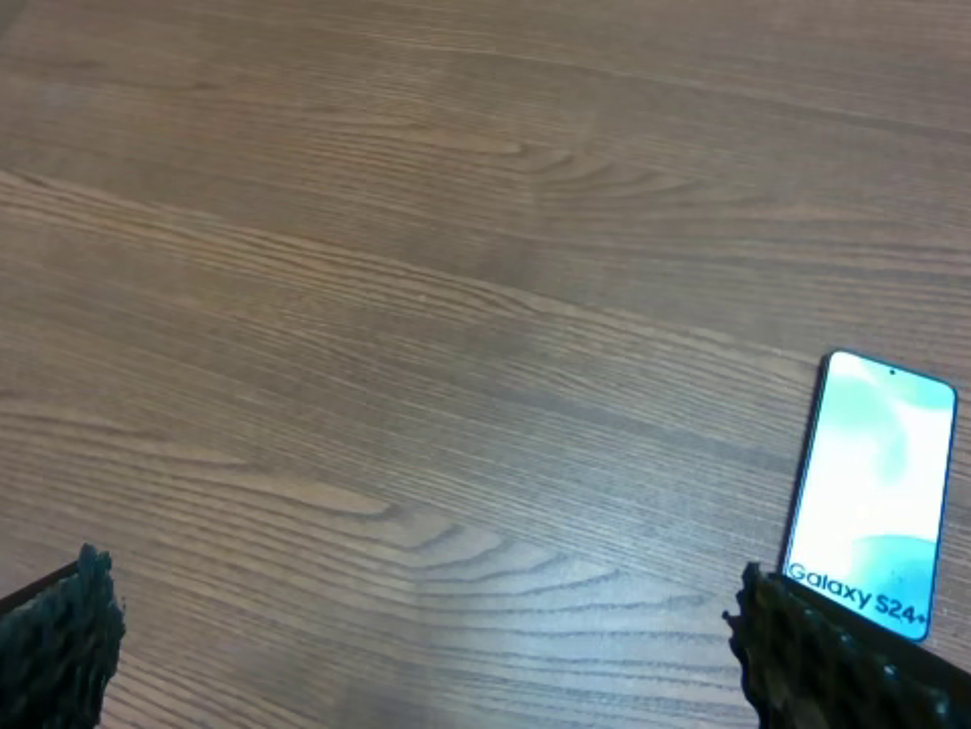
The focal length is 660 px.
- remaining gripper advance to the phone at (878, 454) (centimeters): 24.7
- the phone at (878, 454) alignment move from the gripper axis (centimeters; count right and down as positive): 25.9, 14.0
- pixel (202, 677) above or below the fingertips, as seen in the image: below
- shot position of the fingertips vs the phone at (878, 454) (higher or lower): lower
